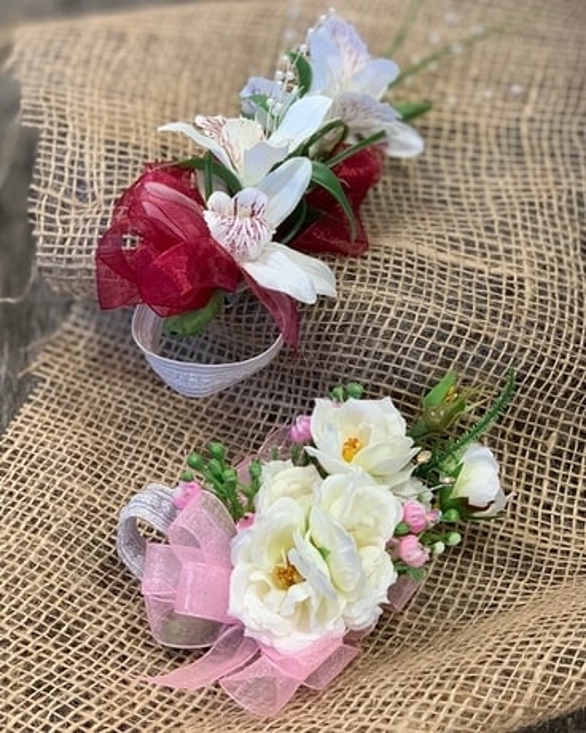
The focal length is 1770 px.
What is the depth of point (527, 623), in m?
0.640
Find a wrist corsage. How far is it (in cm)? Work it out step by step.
Location: (309, 536)
Edges: (156, 638), (513, 386)
Apparent span = √((513 - 156)² + (638 - 386)²) = 437 px
True span ≈ 15.8 cm
Distance from the camera = focal length · true span / apparent span = 1770 · 15.8 / 437 = 64.0 cm
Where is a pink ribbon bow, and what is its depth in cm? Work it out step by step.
Location: (210, 623)
Edges: (160, 544), (289, 700)
Apparent span = √((289 - 160)² + (700 - 544)²) = 202 px
True span ≈ 7.3 cm
Distance from the camera = focal length · true span / apparent span = 1770 · 7.3 / 202 = 64.0 cm
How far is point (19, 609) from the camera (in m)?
0.658
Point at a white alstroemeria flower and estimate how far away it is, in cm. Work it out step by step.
Location: (253, 137)
Edges: (161, 131), (320, 125)
Apparent span = √((320 - 161)² + (131 - 125)²) = 159 px
True span ≈ 6.1 cm
Distance from the camera = focal length · true span / apparent span = 1770 · 6.1 / 159 = 67.9 cm
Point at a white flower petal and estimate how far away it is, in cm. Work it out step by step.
Location: (289, 273)
Edges: (242, 263), (328, 289)
Apparent span = √((328 - 242)² + (289 - 263)²) = 90 px
True span ≈ 3.4 cm
Distance from the camera = focal length · true span / apparent span = 1770 · 3.4 / 90 = 66.9 cm
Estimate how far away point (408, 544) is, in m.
0.636
